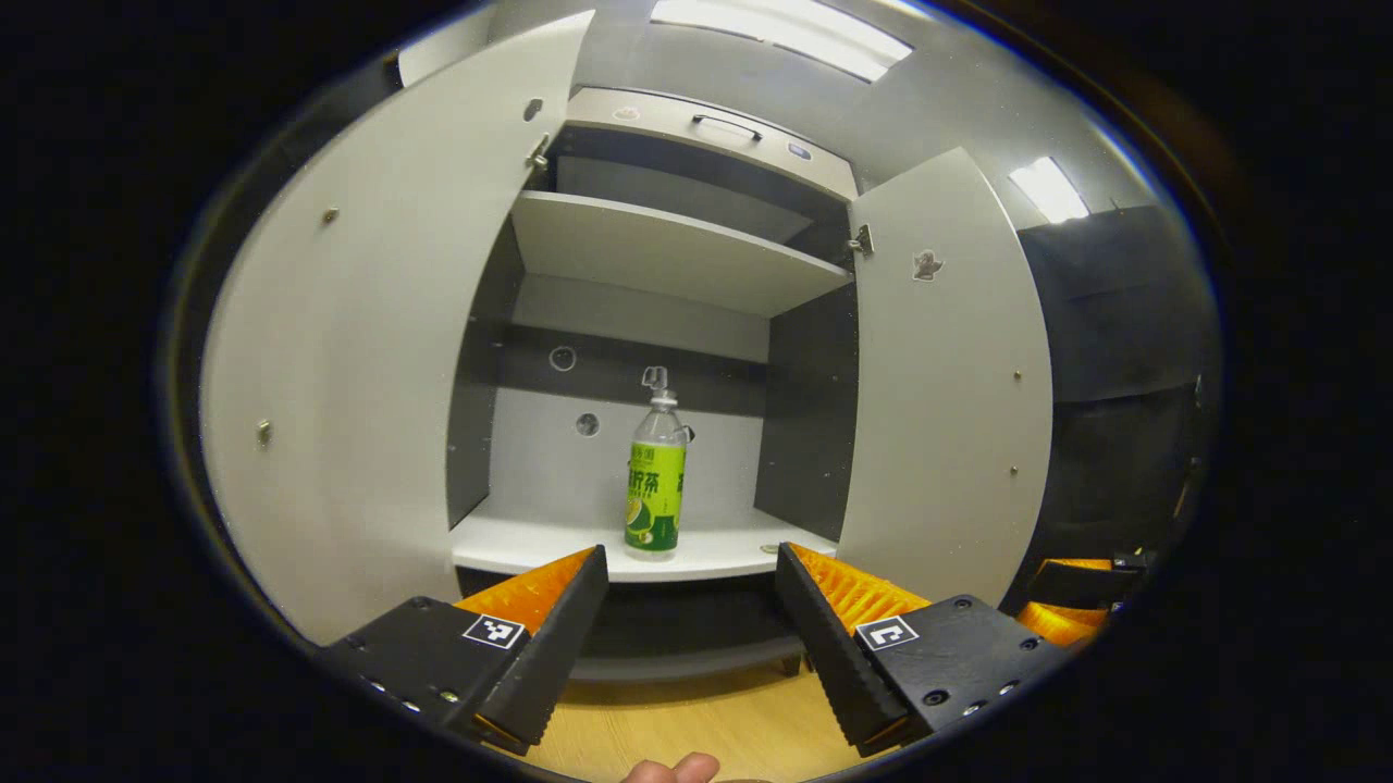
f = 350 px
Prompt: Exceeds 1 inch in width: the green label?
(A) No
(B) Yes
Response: (B) Yes

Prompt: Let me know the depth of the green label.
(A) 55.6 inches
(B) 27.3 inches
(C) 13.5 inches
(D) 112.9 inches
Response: (C) 13.5 inches

